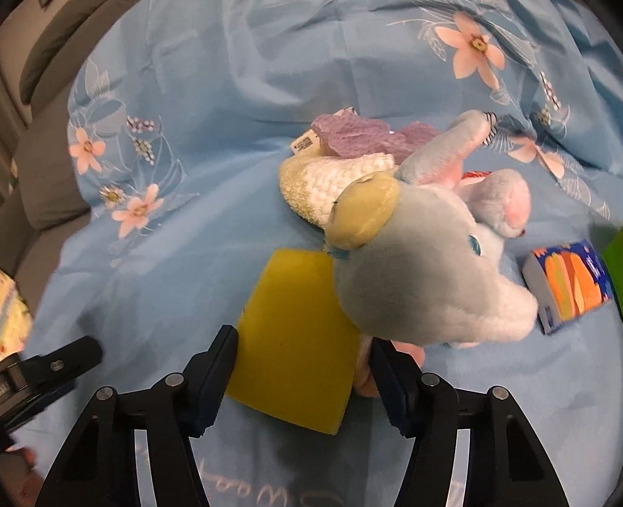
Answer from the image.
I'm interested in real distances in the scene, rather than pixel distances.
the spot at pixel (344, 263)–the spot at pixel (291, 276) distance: 5 cm
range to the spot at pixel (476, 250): 7 cm
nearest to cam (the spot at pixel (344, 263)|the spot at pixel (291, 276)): the spot at pixel (344, 263)
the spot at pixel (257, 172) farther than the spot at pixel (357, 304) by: 20 cm
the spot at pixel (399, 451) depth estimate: 10 cm
